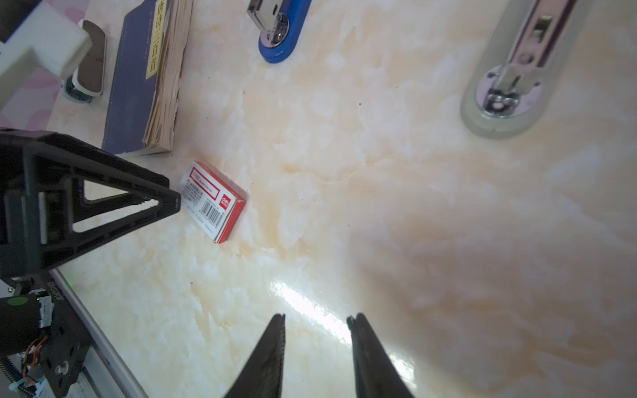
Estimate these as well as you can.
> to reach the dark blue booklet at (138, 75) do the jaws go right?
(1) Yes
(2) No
(2) No
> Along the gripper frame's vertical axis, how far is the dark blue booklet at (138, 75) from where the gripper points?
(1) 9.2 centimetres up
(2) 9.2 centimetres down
(1) 9.2 centimetres up
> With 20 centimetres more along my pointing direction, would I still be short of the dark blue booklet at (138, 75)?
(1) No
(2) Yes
(2) Yes
